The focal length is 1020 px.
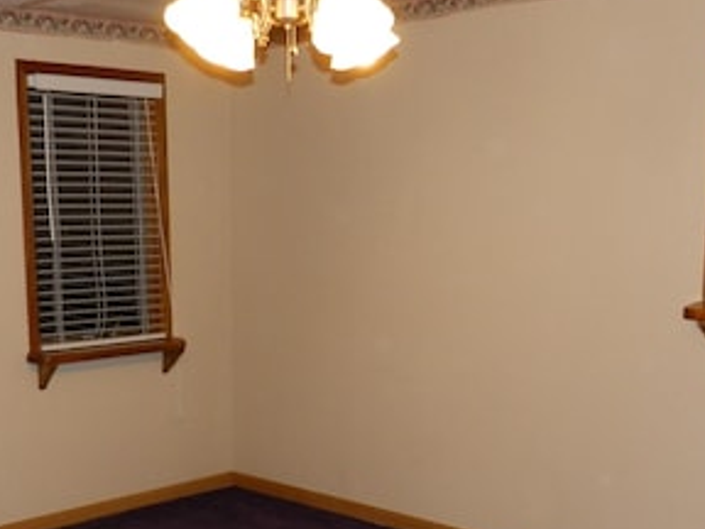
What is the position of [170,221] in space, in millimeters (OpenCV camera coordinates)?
(-929, -216, 5150)

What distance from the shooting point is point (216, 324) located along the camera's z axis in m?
5.40

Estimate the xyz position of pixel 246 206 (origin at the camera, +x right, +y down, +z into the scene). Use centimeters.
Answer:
(-56, -30, 537)

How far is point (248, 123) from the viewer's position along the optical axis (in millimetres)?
5352

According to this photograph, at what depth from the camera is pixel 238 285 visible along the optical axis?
5.43 metres

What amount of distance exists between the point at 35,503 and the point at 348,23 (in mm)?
3158

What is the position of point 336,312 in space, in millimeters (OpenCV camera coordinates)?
(-84, 237, 4999)

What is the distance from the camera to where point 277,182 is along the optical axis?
5.22 meters

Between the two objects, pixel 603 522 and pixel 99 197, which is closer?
pixel 603 522

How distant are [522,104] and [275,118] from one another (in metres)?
1.40

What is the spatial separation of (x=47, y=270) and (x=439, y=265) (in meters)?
1.81

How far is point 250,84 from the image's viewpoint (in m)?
5.36

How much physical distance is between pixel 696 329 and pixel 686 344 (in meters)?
0.07

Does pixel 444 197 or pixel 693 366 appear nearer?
pixel 693 366

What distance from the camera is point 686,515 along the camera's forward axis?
12.8 ft

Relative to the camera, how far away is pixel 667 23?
3938mm

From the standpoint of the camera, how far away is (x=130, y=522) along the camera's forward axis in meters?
4.79

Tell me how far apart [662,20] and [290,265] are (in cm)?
206

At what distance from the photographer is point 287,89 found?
16.9 ft

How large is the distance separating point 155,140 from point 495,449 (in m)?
2.23
